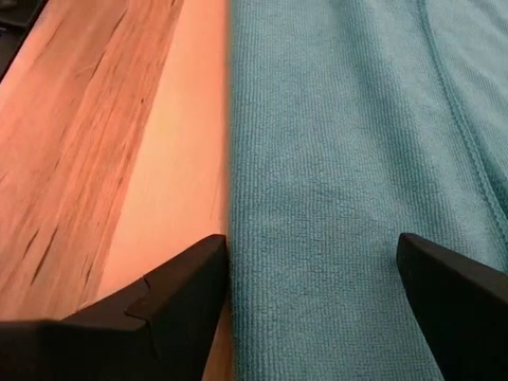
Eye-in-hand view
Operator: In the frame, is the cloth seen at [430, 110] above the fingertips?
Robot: Yes.
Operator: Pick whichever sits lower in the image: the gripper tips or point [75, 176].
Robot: The gripper tips.
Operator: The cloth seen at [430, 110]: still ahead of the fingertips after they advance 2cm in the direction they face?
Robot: Yes.
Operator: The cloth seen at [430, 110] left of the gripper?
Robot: No.
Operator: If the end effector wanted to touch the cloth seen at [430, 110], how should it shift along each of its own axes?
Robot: Right by 5.3cm, then up by 3.7cm, then forward by 5.6cm.
